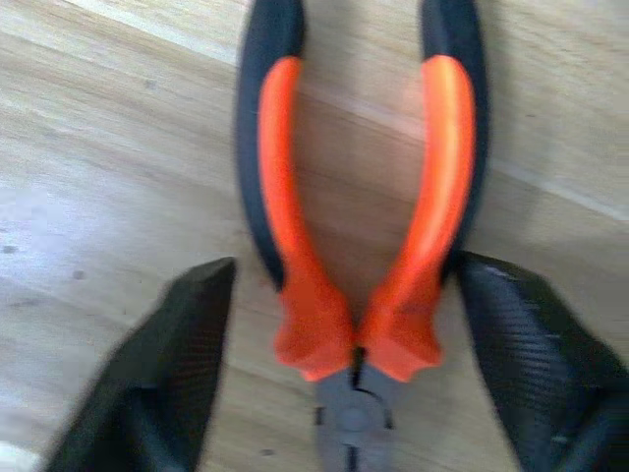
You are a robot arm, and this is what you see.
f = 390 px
Pixel column 464, row 71 and pixel column 171, row 257: which one is nearer to the camera? Format: JSON
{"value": "pixel column 464, row 71"}
Range to the pliers located at column 447, row 162? Measure in m. Format: JSON
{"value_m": 0.085}
How much distance separates the camera from pixel column 46, row 322? Measure in m. Format: JSON
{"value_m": 0.114}
How far off is pixel column 113, row 139 from whoever took this picture? Measure in m. Format: JSON
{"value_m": 0.101}
